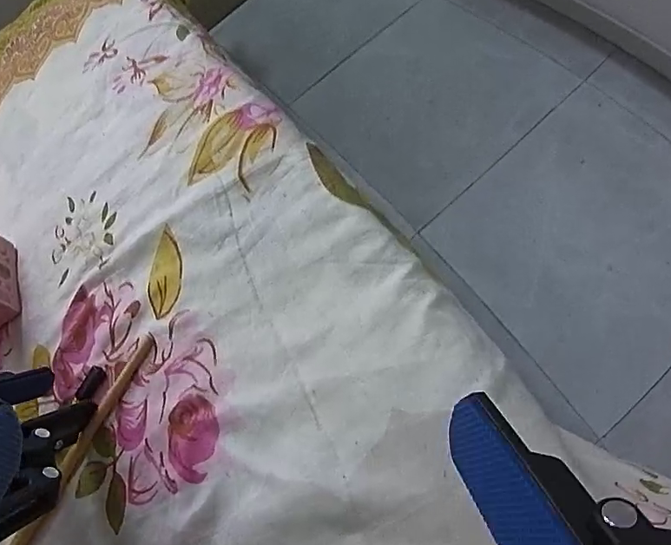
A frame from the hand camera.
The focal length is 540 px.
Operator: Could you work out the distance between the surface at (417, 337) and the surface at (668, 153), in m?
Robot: roughly 0.485 m
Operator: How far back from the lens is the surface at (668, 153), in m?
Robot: roughly 0.508 m
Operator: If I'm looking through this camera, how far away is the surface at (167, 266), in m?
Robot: roughly 0.276 m
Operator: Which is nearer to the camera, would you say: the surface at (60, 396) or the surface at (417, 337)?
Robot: the surface at (417, 337)
